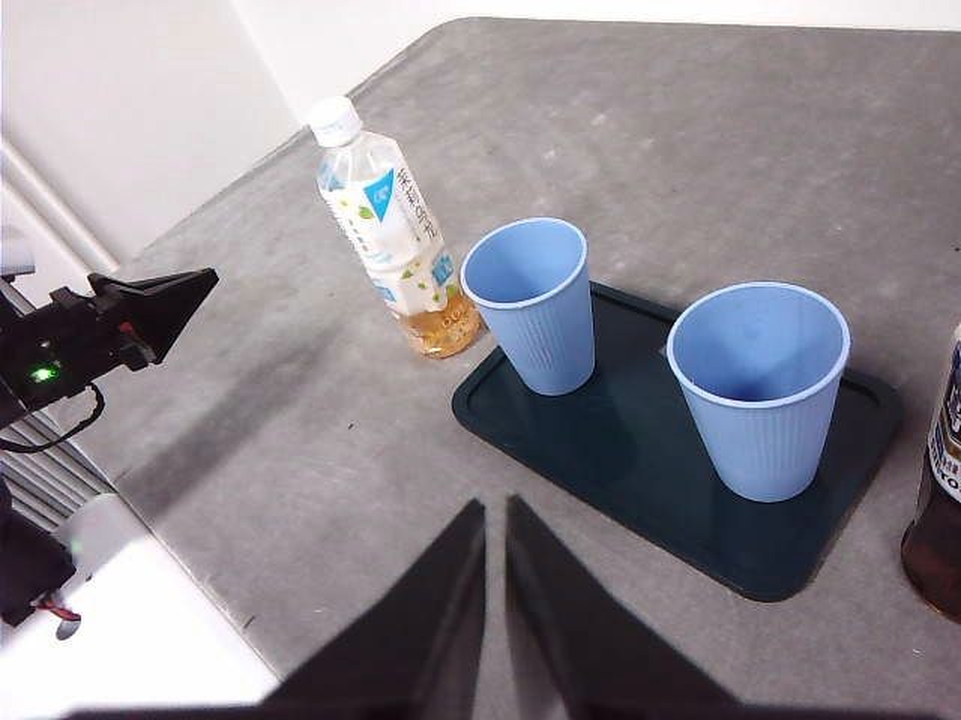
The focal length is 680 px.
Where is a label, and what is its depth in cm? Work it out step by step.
Pixel: (385, 218)
Edge pixels: (362, 259), (435, 220)
Span in the image = √((435 - 362)² + (259 - 220)²) = 83 px
Actual span ≈ 5.7 cm
Distance = focal length × actual span / span in the image = 680 × 5.7 / 83 = 46.7 cm
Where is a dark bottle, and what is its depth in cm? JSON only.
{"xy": [933, 539], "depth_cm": 29.7}
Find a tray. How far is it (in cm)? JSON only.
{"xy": [616, 441], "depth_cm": 44.0}
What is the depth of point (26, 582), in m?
0.482
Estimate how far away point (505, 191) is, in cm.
67.2
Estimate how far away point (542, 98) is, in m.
0.769
